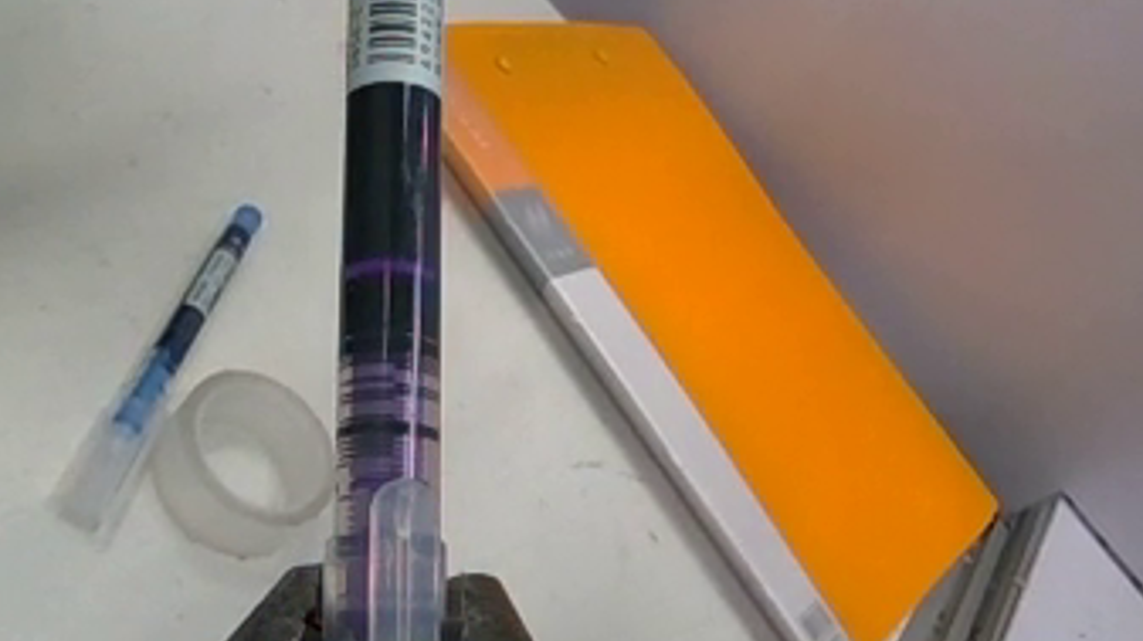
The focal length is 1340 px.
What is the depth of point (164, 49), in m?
0.47
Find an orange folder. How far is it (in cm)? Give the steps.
Location: (856, 473)
Endpoints: (527, 26), (933, 582)
Size in the image = sqrt((933 - 527)**2 + (582 - 26)**2) = 688 px
Real size ~ 31.3 cm
Distance from the camera = focal length * real size / size in the image = 1340 * 31.3 / 688 = 61.0 cm
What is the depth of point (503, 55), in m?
0.59
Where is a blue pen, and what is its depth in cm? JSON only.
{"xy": [96, 493], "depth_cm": 35.4}
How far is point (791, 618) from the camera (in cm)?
49.2
